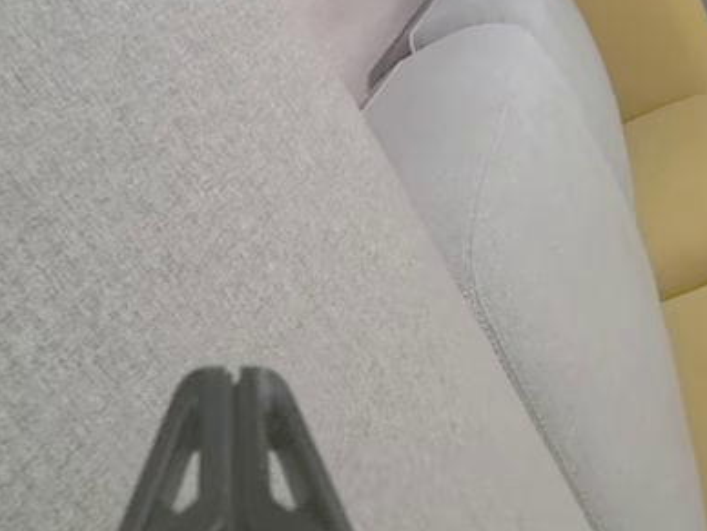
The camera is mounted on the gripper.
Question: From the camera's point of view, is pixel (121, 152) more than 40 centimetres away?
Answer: No.

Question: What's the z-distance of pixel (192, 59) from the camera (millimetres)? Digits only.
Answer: 266

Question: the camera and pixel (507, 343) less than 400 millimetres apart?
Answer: No.

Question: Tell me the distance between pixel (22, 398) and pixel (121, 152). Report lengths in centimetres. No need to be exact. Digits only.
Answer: 8

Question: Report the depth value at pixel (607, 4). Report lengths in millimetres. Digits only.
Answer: 2727

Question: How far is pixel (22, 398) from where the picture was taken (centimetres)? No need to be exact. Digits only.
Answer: 16

